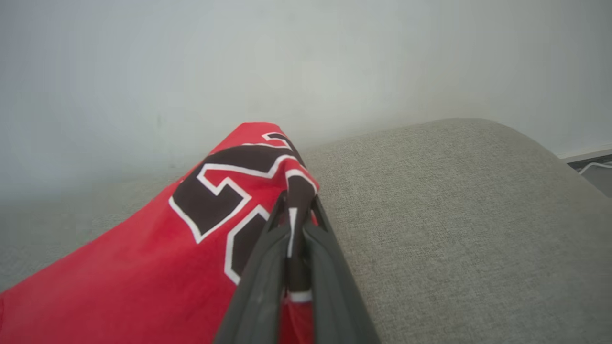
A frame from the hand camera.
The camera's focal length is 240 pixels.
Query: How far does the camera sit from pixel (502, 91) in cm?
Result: 40.5
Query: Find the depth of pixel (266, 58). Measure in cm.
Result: 31.1
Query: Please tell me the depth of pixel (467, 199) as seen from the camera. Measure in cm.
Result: 19.4
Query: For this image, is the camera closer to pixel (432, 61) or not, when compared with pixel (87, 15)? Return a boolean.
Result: false
